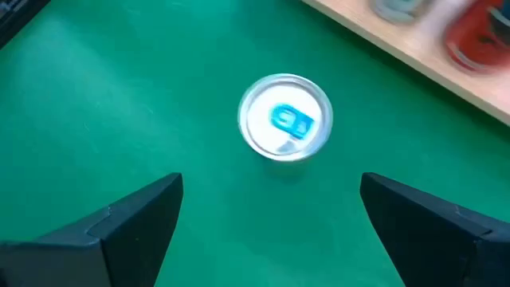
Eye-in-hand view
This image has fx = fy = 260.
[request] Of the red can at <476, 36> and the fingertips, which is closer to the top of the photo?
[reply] the red can at <476, 36>
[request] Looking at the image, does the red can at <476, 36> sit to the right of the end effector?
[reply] yes
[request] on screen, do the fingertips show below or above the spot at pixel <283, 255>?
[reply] above
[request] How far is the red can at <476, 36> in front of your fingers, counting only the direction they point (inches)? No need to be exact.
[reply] 5
